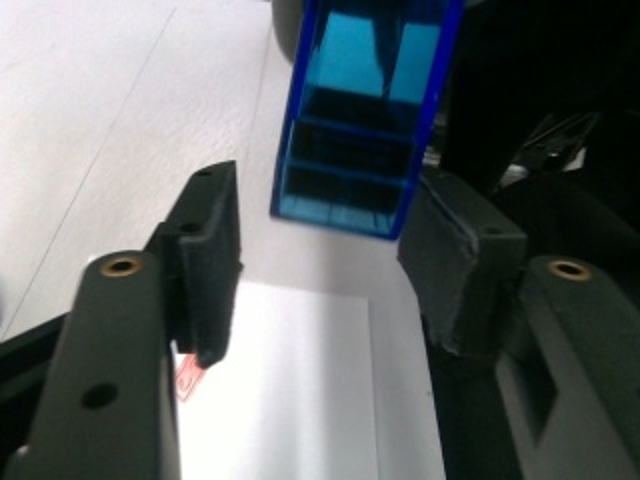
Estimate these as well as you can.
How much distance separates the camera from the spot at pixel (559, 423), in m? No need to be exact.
Around 0.07m.
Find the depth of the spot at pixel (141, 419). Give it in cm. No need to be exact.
Around 5cm.
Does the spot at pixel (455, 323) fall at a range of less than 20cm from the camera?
Yes.
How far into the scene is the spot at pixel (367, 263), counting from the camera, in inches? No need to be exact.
Around 10in.
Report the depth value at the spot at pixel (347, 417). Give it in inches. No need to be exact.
Around 8in.
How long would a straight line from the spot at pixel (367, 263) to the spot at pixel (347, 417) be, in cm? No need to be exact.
Around 9cm.
